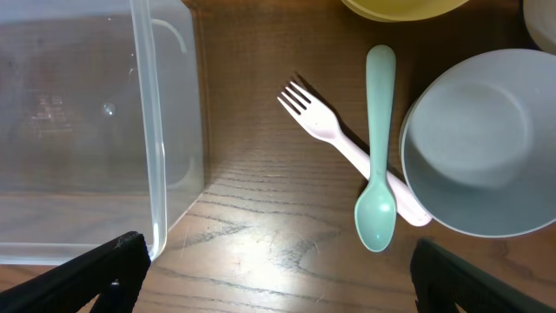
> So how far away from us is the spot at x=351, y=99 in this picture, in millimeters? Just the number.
228
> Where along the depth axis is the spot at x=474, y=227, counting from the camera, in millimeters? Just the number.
193
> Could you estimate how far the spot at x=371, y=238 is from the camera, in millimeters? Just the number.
238
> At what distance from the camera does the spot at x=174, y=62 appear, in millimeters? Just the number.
240
